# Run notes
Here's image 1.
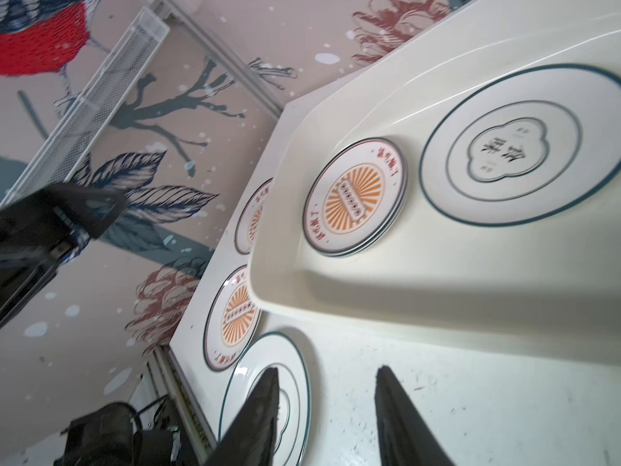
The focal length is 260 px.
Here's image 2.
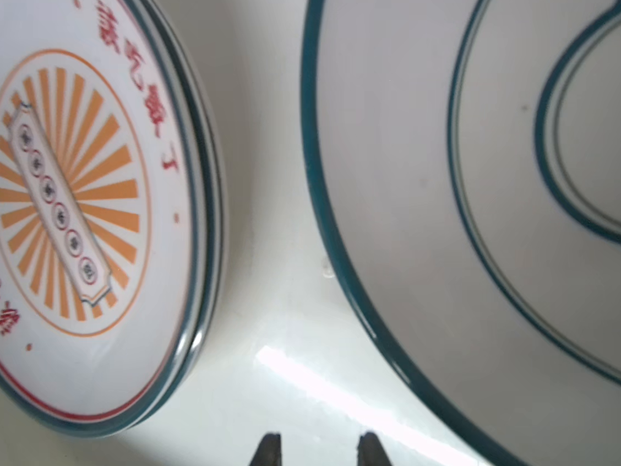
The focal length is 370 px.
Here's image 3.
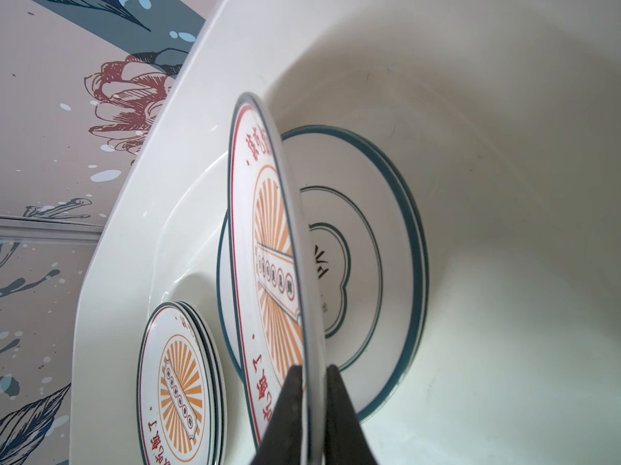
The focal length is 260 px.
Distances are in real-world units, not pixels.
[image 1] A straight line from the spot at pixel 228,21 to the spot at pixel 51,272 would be 671 mm long.
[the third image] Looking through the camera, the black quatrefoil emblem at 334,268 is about 157 mm away.
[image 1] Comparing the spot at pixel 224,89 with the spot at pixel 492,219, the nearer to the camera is the spot at pixel 492,219.
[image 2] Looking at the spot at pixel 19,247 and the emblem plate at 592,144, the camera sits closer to the emblem plate at 592,144.
